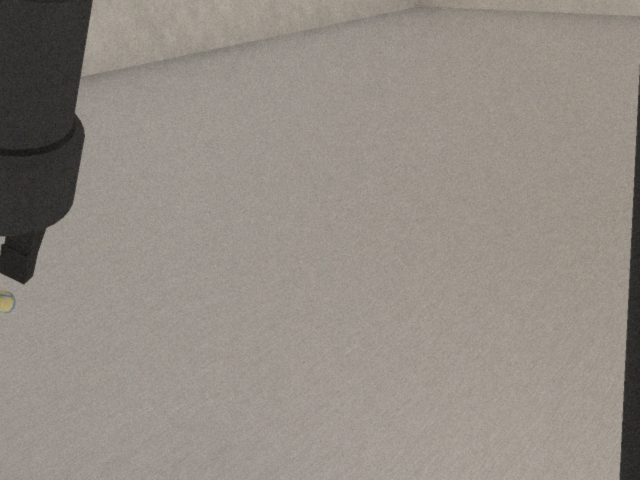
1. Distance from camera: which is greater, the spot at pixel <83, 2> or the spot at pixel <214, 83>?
the spot at pixel <214, 83>
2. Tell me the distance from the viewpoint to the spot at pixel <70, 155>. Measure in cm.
35.5cm
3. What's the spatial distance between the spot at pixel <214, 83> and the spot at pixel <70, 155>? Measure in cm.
176.4cm
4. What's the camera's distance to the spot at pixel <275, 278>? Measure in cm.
92.8cm
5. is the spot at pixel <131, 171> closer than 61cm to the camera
no
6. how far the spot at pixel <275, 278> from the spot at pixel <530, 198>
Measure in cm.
46.4cm
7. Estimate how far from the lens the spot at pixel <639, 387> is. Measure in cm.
12.1cm
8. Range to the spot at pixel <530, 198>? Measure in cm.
115.8cm
